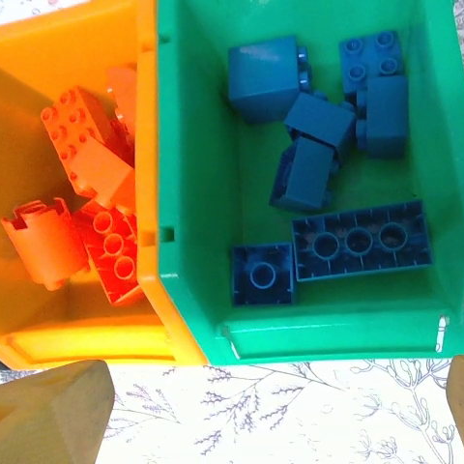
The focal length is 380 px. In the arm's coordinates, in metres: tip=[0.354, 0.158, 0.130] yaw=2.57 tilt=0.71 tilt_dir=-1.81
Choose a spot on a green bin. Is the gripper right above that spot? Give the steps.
Green bin: at (331, 342)
Going straight down, the gripper lands at: (323, 350)
Offset right in the picture: about 0.003 m
Offset up in the picture: about 0.003 m
Picture right, in the arm's axes = (cos(yaw), sin(yaw)) = (cos(2.57), sin(2.57)) = (-0.841, 0.541)
Picture up, in the arm's axes = (-sin(yaw), cos(yaw)) = (-0.541, -0.841)
Move = offset right * picture right + offset up * picture up = 0.003 * (-0.841, 0.541) + 0.003 * (-0.541, -0.841) = (-0.004, -0.001) m
New position = tip + move = (0.354, 0.158) + (-0.004, -0.001) = (0.350, 0.157) m
Distance to move = sqrt((-0.004)^2 + (-0.001)^2) = 0.004 m
Lined up (within 0.02 m)? 0.004 < 0.02, so yes
